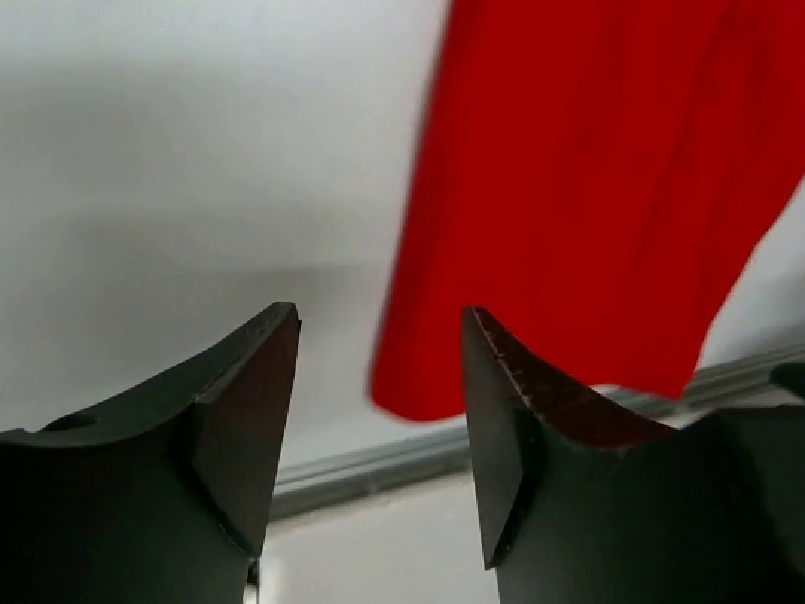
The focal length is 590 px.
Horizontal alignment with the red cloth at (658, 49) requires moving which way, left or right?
right

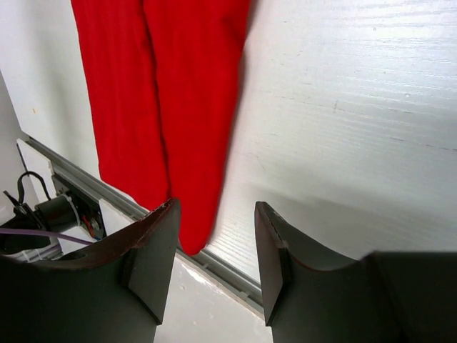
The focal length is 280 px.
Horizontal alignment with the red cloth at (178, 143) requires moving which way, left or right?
left

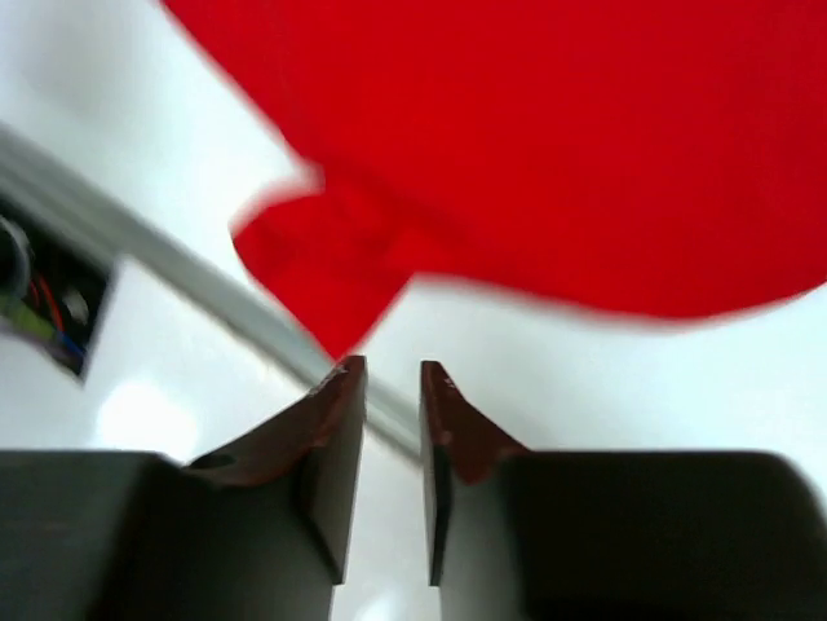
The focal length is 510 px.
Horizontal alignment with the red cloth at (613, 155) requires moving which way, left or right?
right

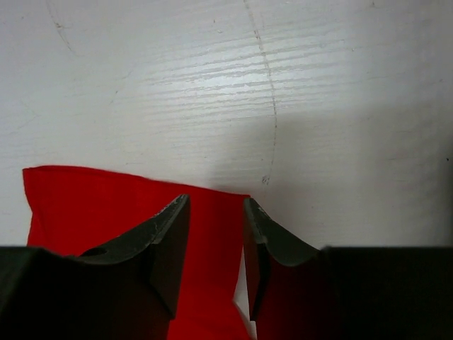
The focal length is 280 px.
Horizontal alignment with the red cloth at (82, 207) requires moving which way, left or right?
left

